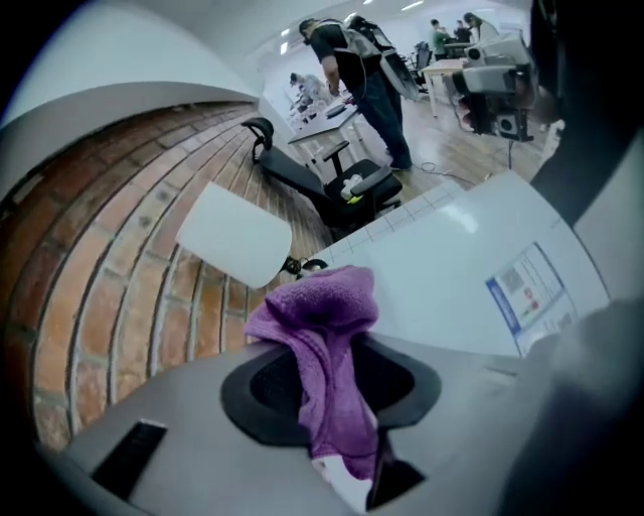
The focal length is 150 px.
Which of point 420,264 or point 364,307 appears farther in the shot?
point 420,264

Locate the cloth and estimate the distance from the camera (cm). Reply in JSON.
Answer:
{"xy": [324, 344], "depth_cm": 9.2}

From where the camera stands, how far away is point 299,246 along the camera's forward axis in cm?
72.9

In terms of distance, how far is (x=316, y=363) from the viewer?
85mm

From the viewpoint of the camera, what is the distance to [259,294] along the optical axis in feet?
1.221

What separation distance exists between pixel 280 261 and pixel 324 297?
0.654 feet

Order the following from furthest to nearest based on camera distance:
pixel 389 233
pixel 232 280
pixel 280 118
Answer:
pixel 280 118 > pixel 389 233 > pixel 232 280

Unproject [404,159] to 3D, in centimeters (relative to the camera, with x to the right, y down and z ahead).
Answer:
(83.6, -101.7, 134.2)

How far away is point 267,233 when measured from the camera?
266mm

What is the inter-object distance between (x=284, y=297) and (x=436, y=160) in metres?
2.030

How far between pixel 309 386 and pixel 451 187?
572 millimetres

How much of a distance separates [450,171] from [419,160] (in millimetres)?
393

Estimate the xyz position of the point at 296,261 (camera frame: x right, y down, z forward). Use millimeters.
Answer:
(-77, 15, 406)

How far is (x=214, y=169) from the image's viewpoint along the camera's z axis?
0.423 meters

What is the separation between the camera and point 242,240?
23.0 cm

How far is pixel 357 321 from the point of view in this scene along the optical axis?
9.7 centimetres

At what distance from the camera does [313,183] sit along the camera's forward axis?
2.879 ft
